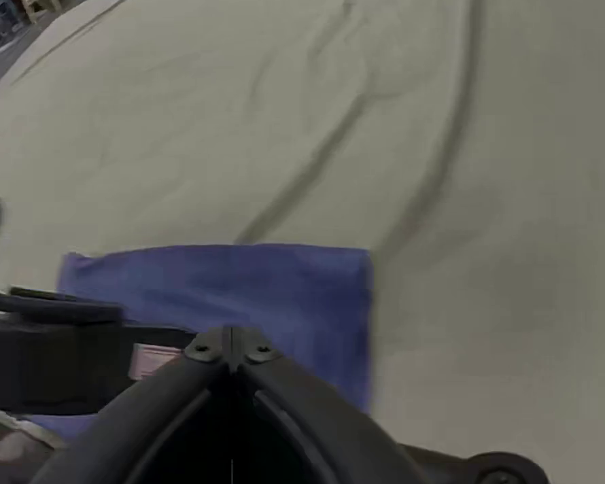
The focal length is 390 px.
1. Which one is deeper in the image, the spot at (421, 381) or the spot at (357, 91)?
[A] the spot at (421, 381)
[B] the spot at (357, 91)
B
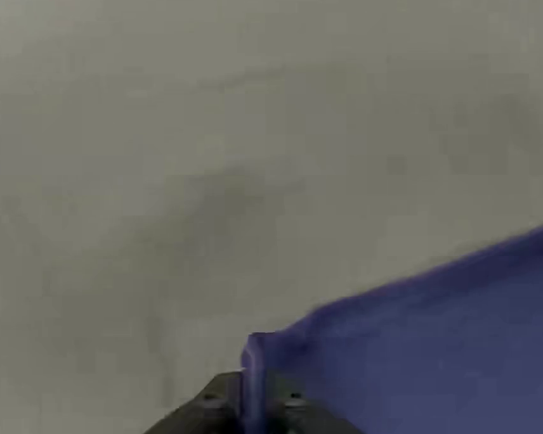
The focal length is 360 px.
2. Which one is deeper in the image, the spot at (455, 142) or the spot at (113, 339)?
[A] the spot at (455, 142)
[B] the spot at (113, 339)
A
